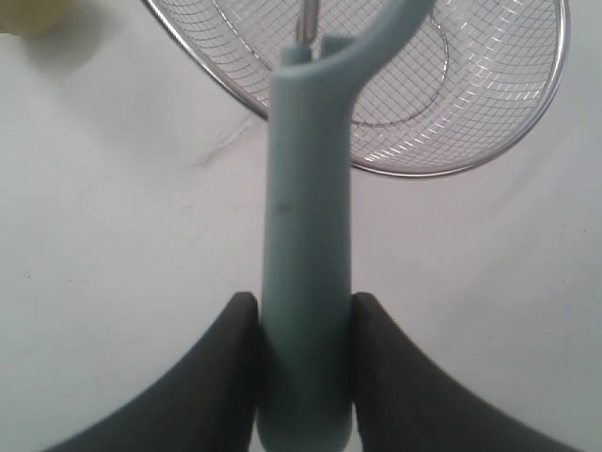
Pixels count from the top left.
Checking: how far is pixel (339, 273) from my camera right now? 4 in
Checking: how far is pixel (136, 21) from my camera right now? 12 in
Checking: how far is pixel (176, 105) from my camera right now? 12 in
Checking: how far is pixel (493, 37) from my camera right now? 12 in
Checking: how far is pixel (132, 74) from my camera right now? 12 in
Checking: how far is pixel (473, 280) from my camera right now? 12 in
